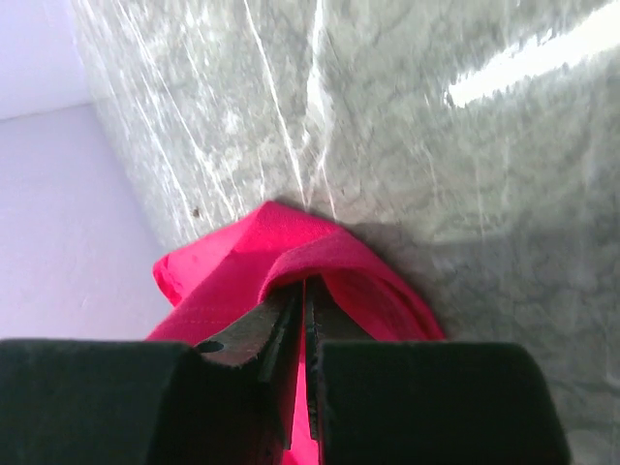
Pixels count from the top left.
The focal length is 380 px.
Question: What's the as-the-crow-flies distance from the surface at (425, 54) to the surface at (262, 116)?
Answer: About 86mm.

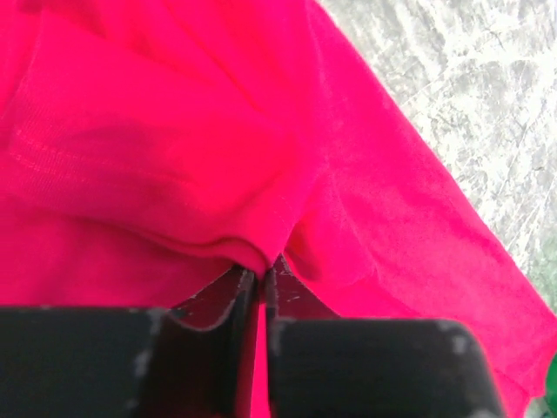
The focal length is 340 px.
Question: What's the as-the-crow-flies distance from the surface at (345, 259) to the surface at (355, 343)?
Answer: About 155mm.

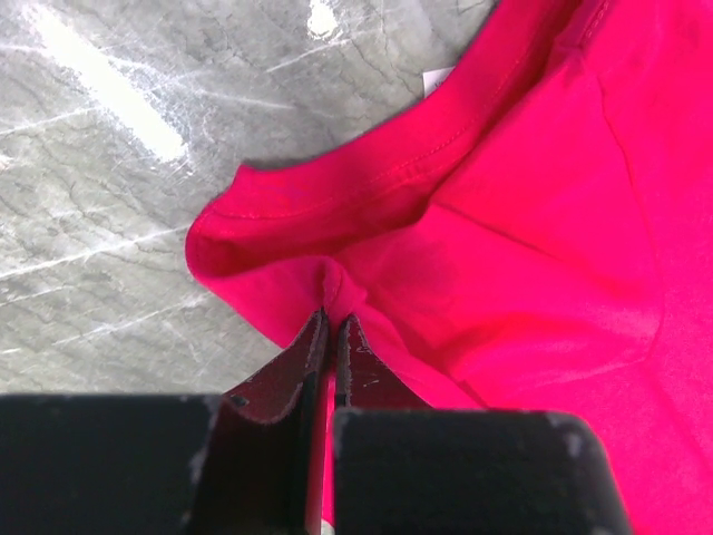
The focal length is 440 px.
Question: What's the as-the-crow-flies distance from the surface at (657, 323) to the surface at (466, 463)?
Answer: About 260mm.

